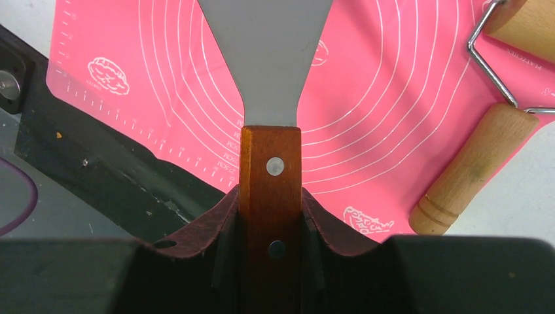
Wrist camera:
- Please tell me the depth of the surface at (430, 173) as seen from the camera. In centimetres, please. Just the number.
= 23.4
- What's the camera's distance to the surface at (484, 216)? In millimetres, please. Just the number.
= 238
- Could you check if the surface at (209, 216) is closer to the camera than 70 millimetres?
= nope
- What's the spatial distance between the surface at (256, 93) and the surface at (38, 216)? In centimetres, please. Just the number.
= 40.8
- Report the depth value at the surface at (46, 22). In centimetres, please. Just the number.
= 26.2
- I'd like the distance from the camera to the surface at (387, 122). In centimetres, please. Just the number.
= 22.7
